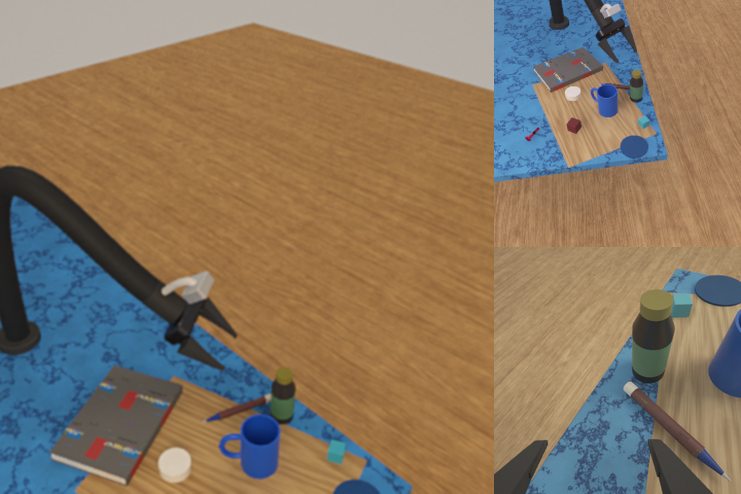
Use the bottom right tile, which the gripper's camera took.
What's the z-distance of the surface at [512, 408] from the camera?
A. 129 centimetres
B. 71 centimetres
A
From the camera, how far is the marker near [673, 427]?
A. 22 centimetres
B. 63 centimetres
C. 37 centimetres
A
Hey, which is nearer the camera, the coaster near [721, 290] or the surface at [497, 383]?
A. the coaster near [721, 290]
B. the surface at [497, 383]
A
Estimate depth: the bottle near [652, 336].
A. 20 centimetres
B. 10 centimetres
A
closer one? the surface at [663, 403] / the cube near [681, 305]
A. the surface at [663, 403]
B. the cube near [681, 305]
A
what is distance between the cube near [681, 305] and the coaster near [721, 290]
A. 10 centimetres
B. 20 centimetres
A
